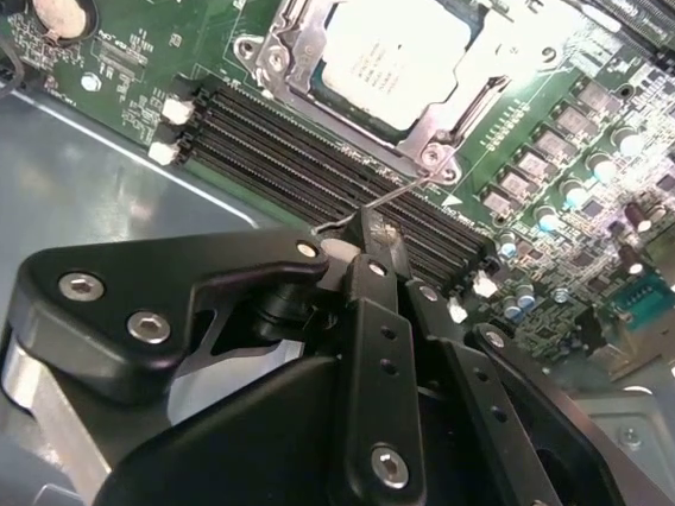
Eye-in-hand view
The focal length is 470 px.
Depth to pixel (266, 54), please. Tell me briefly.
That's 17.5 cm.
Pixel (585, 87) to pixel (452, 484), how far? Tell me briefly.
I get 14.9 cm.
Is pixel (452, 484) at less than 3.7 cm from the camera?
no
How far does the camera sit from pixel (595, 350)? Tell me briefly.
21.2 cm.
